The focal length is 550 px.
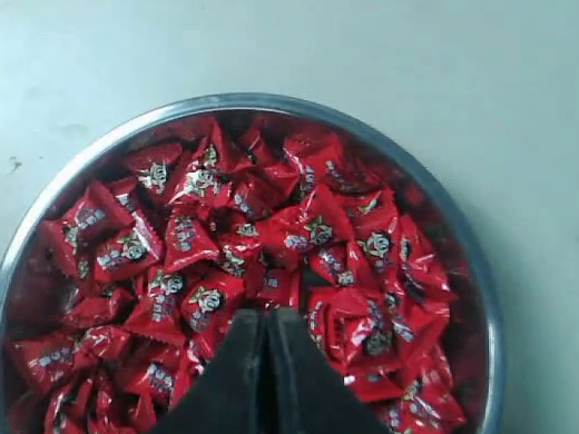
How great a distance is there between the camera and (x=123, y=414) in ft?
0.854

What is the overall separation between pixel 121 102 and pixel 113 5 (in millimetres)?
58

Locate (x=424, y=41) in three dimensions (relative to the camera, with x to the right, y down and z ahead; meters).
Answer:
(0.070, -0.091, 0.287)

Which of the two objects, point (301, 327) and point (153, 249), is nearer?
point (301, 327)

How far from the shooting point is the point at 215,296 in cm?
25.5

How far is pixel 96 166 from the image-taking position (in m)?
0.263

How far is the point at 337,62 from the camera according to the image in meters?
0.291

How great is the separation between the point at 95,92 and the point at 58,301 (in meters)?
0.116

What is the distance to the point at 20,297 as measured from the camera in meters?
0.264

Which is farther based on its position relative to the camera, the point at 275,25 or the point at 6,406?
the point at 275,25

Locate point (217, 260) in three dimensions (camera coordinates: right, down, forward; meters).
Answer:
(-0.034, 0.021, 0.255)

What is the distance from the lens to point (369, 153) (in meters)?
0.249

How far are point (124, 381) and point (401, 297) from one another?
5.42 inches

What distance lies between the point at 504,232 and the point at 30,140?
0.845 ft

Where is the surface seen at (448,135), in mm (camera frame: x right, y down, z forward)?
(80, -42, 281)

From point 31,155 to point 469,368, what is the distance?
251 mm

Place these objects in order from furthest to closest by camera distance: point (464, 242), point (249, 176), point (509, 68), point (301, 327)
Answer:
point (509, 68) → point (249, 176) → point (464, 242) → point (301, 327)

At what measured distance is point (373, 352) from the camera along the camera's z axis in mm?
244

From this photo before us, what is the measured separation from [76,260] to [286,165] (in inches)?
4.43

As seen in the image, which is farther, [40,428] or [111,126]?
[111,126]

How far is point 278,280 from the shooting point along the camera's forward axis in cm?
26.4

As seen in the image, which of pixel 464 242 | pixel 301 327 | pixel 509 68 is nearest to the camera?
pixel 301 327

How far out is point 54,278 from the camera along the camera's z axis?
0.908ft
